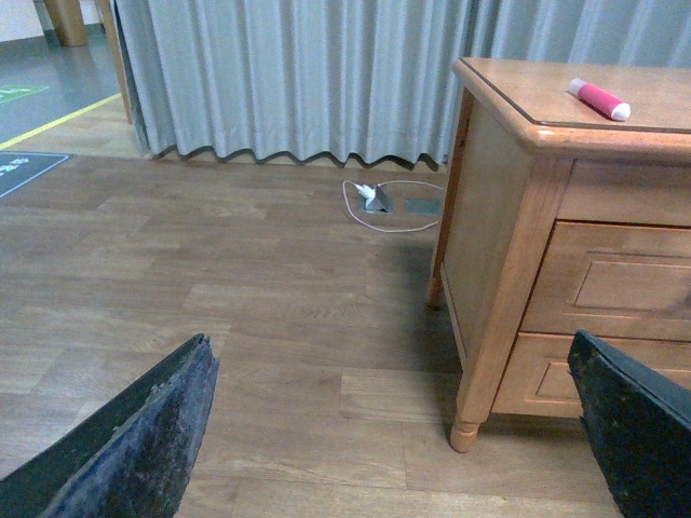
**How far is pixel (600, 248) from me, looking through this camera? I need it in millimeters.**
Around 448 mm.

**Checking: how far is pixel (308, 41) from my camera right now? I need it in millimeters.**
It's about 1422 mm away.

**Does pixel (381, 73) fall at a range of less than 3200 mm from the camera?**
yes

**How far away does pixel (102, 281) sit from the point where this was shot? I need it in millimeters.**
I'd estimate 1029 mm.

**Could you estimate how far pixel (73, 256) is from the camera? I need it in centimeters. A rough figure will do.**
Pixel (73, 256) sits about 110 cm away.

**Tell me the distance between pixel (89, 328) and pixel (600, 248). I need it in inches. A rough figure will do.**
Best guess: 37 in.

